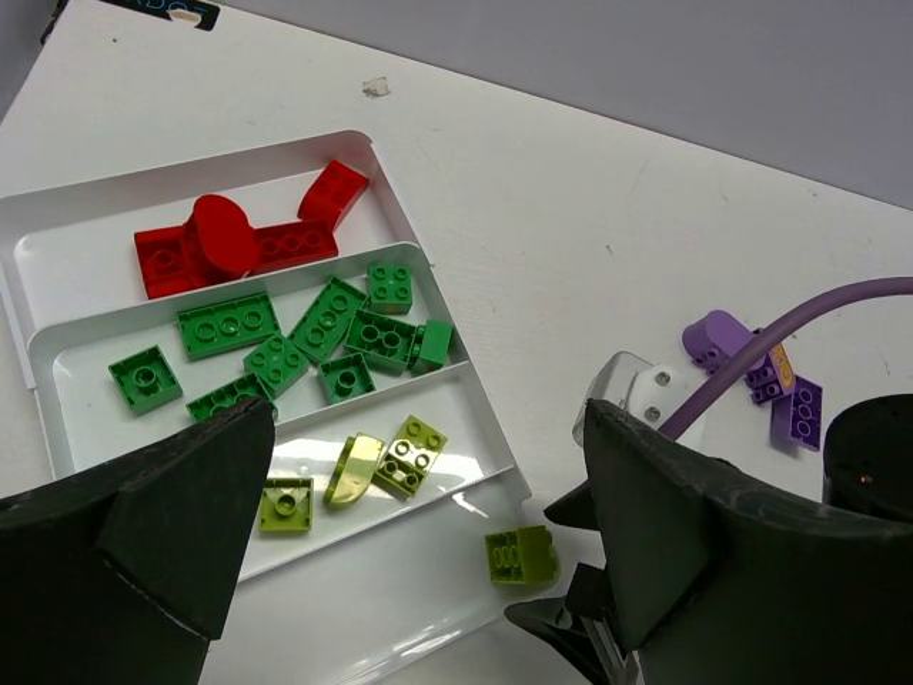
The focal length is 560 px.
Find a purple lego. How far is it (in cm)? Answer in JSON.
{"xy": [796, 413], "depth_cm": 48.3}
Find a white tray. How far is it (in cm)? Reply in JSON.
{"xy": [80, 314], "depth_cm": 37.8}
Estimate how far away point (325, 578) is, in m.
0.36
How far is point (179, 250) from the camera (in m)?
0.39
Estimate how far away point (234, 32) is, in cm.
50.8
